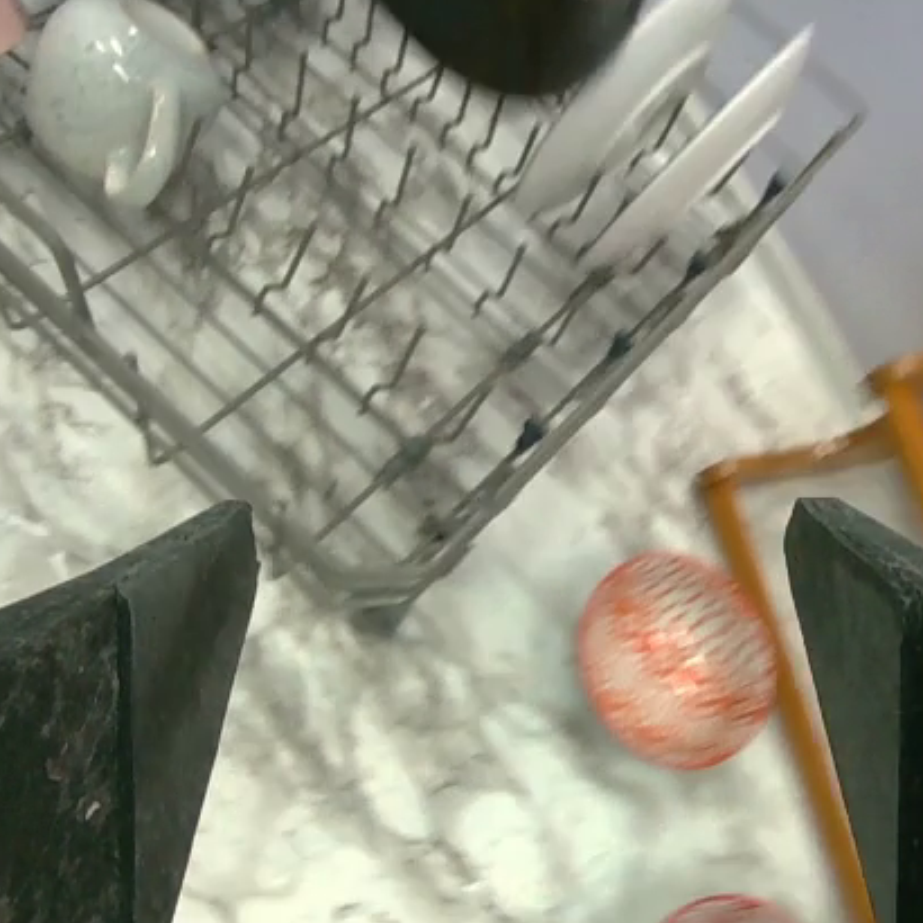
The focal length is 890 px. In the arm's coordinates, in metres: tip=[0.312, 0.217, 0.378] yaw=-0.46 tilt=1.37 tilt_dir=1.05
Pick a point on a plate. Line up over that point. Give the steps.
Plate: pixel (658, 64)
Where the gripper would land: (332, 757)
Error right in the image ≈ 0.122 m
Error up in the image ≈ 0.339 m
Image right, in the arm's axes = (cos(yaw), sin(yaw)) = (cos(-0.46), sin(-0.46)) = (0.896, -0.444)
Image up, in the arm's axes = (-sin(yaw), cos(yaw)) = (0.444, 0.896)
Move = error right · image right + error up · image up = 0.122 · (0.896, -0.444) + 0.339 · (0.444, 0.896) = (0.260, 0.250) m
New position = tip + move = (0.312, 0.217) + (0.260, 0.250) = (0.572, 0.467) m
Length of the move = √(0.260² + 0.250²) = 0.361 m
Lined up before moving (within 0.02 m)? 0.361 ≥ 0.02, so no
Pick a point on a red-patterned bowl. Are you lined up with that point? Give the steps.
Red-patterned bowl: pixel (678, 653)
Where the gripper would land: (332, 757)
Error right in the image ≈ 0.198 m
Error up in the image ≈ 0.061 m
Image right, in the arm's axes = (cos(yaw), sin(yaw)) = (cos(-0.46), sin(-0.46)) = (0.896, -0.444)
Image up, in the arm's axes = (-sin(yaw), cos(yaw)) = (0.444, 0.896)
Move = error right · image right + error up · image up = 0.198 · (0.896, -0.444) + 0.061 · (0.444, 0.896) = (0.204, -0.033) m
New position = tip + move = (0.312, 0.217) + (0.204, -0.033) = (0.516, 0.184) m
Length of the move = √(0.204² + (-0.033)²) = 0.207 m
Lined up (within 0.02 m)? 0.207 ≥ 0.02, so no
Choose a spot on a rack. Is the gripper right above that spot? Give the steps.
Rack: pixel (332, 327)
Where the gripper would land: (332, 757)
Error right in the image ≈ -0.028 m
Error up in the image ≈ 0.257 m
Image right, in the arm's axes = (cos(yaw), sin(yaw)) = (cos(-0.46), sin(-0.46)) = (0.896, -0.444)
Image up, in the arm's axes = (-sin(yaw), cos(yaw)) = (0.444, 0.896)
Move = error right · image right + error up · image up = -0.028 · (0.896, -0.444) + 0.257 · (0.444, 0.896) = (0.089, 0.243) m
New position = tip + move = (0.312, 0.217) + (0.089, 0.243) = (0.401, 0.460) m
Length of the move = √(0.089² + 0.243²) = 0.259 m
Lined up (within 0.02 m)? 0.259 ≥ 0.02, so no
